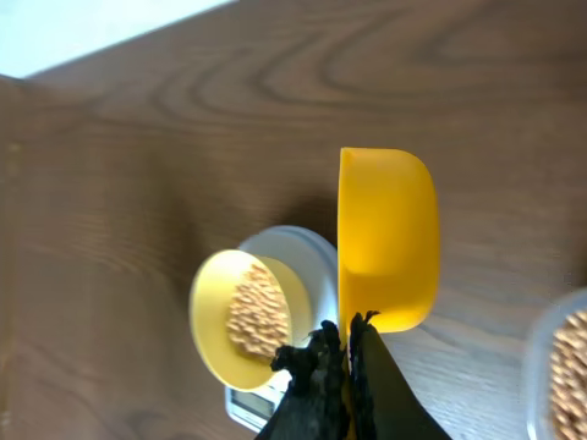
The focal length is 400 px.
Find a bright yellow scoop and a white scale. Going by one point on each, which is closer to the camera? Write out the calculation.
Bright yellow scoop: at (388, 205), depth ≈ 11.3 cm
White scale: at (292, 245), depth ≈ 36.0 cm
Compare the depths: 11.3 < 36.0
Answer: bright yellow scoop
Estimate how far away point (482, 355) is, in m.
0.303
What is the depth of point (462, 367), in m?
0.312
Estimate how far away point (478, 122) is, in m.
0.307
